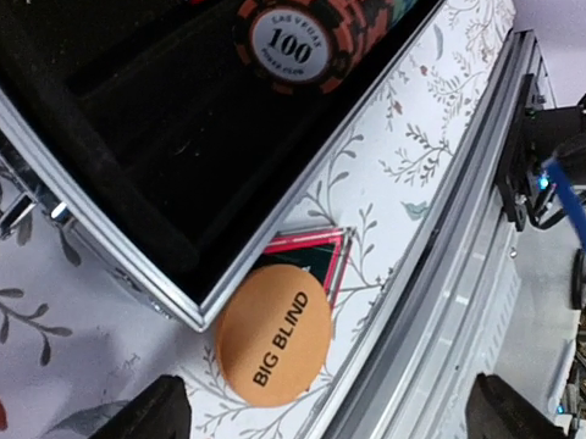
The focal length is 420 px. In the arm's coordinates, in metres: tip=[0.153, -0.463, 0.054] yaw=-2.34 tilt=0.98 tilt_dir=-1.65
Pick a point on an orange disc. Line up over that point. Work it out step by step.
Orange disc: pixel (275, 327)
Going straight down, the gripper lands at: (241, 368)
Error right in the image ~ 0.013 m
Error up in the image ~ 0.011 m
Image right, in the arm's axes = (cos(yaw), sin(yaw)) = (cos(-2.34), sin(-2.34)) = (-0.696, -0.718)
Image up, in the arm's axes = (-sin(yaw), cos(yaw)) = (0.718, -0.696)
Move = error right * image right + error up * image up = 0.013 * (-0.696, -0.718) + 0.011 * (0.718, -0.696) = (-0.001, -0.017) m
Goal = tip + move = (0.153, -0.463) + (-0.001, -0.017) = (0.152, -0.480) m
Length of the move = sqrt((-0.001)**2 + (-0.017)**2) = 0.017 m
Lined up already (within 0.02 m)? 0.017 < 0.02, so yes
